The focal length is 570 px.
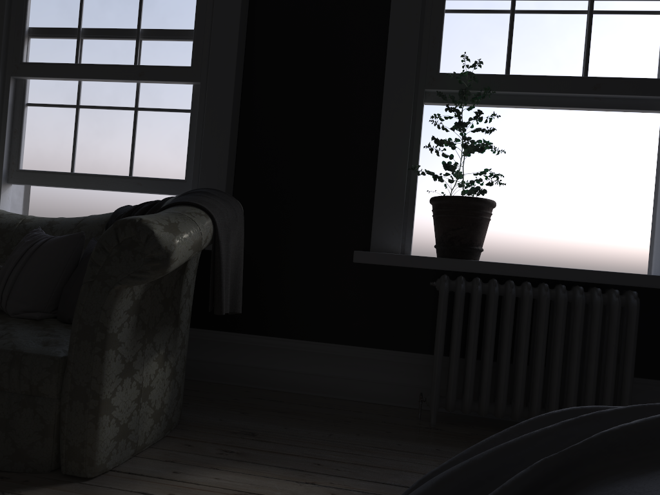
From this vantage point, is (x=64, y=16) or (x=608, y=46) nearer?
(x=608, y=46)

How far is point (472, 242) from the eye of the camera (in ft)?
10.3

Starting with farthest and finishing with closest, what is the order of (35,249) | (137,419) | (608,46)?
(608,46)
(35,249)
(137,419)

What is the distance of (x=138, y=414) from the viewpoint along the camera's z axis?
7.40 feet

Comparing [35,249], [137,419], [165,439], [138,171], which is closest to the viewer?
[137,419]

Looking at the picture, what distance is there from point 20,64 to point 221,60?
144 centimetres

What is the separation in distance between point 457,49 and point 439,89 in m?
0.26

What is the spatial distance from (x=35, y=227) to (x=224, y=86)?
139 centimetres

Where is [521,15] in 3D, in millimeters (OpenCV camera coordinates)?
(1112, -1410, 3315)

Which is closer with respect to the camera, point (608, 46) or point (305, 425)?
point (305, 425)

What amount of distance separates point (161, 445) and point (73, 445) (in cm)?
47

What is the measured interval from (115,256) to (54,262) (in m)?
0.92

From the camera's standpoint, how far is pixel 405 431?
116 inches

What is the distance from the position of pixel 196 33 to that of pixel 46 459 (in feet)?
8.80

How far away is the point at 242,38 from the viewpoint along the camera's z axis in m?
3.63

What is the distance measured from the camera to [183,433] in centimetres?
261

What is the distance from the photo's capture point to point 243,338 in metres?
3.65

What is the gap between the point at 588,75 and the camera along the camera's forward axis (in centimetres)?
325

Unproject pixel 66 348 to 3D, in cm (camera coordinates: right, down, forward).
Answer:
(-99, 34, 215)

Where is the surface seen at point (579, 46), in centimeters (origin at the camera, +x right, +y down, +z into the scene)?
(142, -121, 326)

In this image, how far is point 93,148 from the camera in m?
3.84

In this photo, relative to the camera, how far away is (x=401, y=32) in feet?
11.1

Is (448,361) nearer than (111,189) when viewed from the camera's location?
Yes
